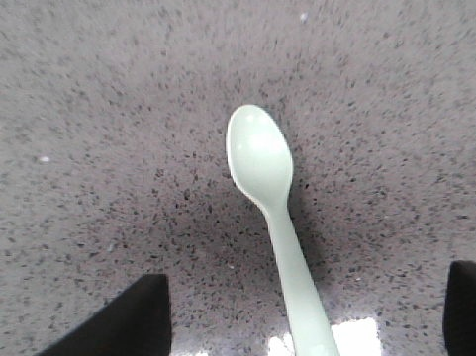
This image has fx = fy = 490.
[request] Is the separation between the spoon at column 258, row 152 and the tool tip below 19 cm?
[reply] Yes.
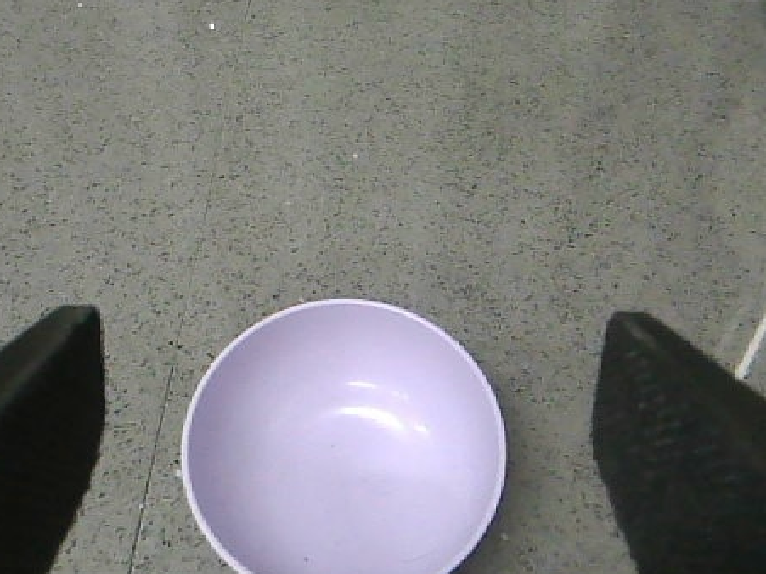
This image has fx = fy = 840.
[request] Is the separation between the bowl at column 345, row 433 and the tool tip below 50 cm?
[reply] Yes.
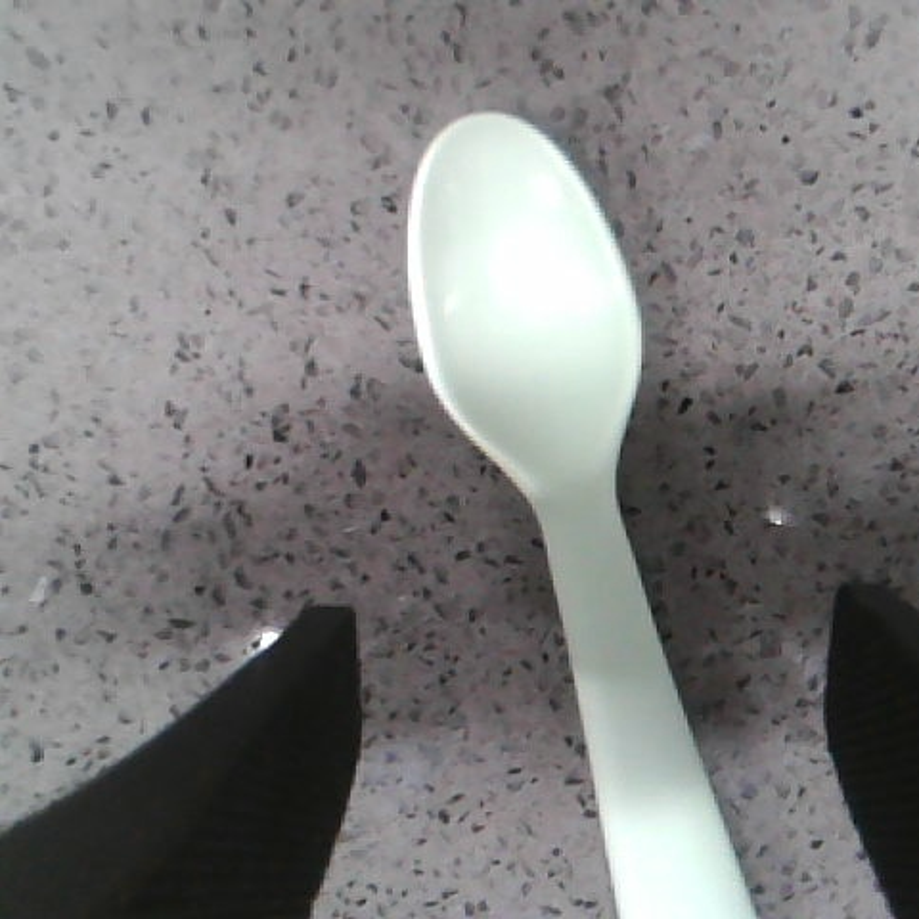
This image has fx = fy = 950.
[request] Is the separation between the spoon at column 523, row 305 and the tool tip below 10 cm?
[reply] Yes.
